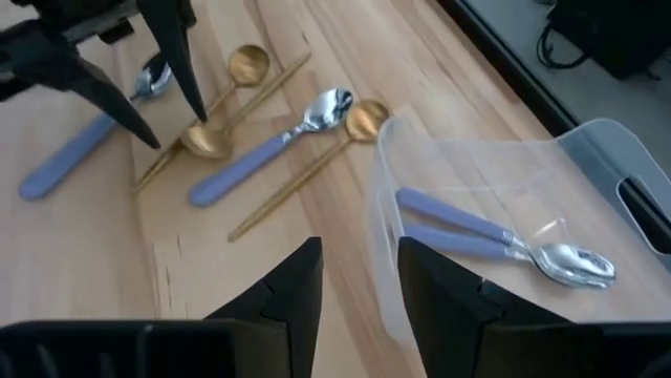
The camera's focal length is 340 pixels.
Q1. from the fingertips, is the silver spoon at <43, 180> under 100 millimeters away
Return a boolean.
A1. False

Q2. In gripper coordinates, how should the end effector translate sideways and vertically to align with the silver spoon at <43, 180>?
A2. 214 millimeters left, 20 millimeters down

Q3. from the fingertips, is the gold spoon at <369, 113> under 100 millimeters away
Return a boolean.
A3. False

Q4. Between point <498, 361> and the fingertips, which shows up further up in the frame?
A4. The fingertips

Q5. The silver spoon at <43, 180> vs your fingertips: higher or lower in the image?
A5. Higher

